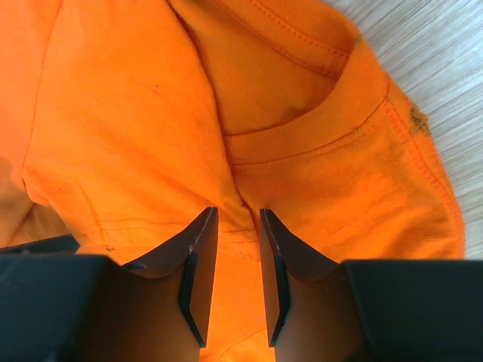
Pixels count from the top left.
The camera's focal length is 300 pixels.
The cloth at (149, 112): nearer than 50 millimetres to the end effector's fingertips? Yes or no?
No.
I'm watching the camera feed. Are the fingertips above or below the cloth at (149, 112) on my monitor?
Below.
